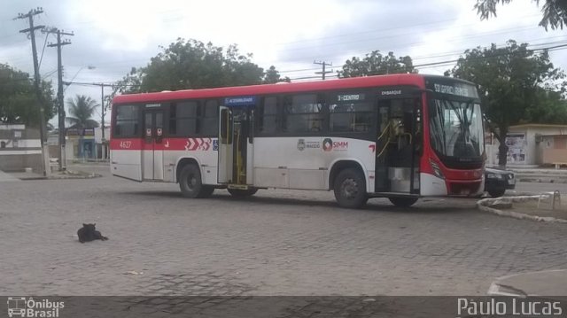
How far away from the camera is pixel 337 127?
1503 centimetres

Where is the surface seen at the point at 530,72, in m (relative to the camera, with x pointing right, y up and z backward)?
(14.95, 5.26, -36.41)

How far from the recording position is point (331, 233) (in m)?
11.1

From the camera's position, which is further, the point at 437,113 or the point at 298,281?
the point at 437,113

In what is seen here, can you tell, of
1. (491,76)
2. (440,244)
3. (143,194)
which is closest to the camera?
(440,244)

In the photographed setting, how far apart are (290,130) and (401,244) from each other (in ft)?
22.2

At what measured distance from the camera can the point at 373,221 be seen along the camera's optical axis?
12.7 metres

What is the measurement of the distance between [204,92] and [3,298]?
12.2 m

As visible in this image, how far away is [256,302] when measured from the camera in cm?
622

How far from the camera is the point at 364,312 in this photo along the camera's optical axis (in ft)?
19.3

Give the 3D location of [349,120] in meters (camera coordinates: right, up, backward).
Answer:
(1.63, 0.96, -14.85)

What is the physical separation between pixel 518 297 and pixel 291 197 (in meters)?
13.2

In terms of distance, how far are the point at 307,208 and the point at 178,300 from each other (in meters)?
9.42

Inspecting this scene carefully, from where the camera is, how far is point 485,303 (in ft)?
19.9

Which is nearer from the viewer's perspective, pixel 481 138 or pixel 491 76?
pixel 481 138

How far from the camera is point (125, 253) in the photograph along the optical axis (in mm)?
8953

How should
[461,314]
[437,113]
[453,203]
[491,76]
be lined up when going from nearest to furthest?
[461,314], [437,113], [453,203], [491,76]

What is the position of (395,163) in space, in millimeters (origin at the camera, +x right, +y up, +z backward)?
(2637, -104, -14141)

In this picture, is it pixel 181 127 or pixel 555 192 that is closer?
pixel 555 192

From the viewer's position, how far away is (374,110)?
14328 millimetres

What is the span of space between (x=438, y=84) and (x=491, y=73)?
2464 cm

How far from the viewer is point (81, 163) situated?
61.3 meters

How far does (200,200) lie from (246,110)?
307cm
